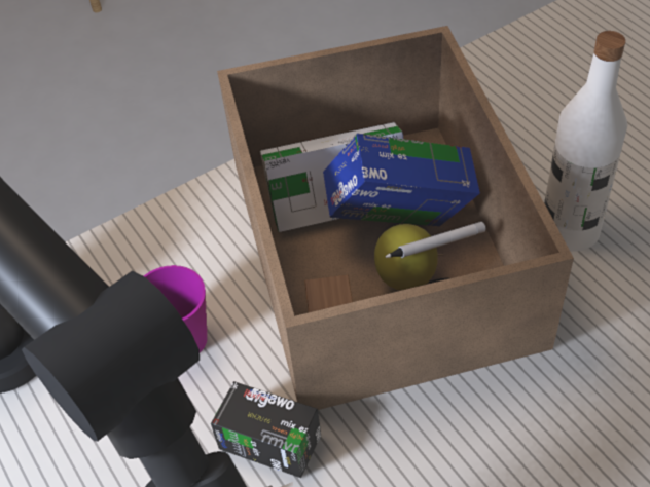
Camera-to-bottle near (588, 149) range?
A. 1018 mm
B. 473 mm
A
How far off is the marker near (438, 240) from whoever took this picture?
A. 1057 mm
B. 1943 mm
A
Find the real distance, not the image one, between the box near (266, 428) and the marker near (438, 240).
A. 288 mm
B. 139 mm
A
Estimate how far from the lens the box near (266, 428) is.
A. 959 mm
B. 526 mm
A
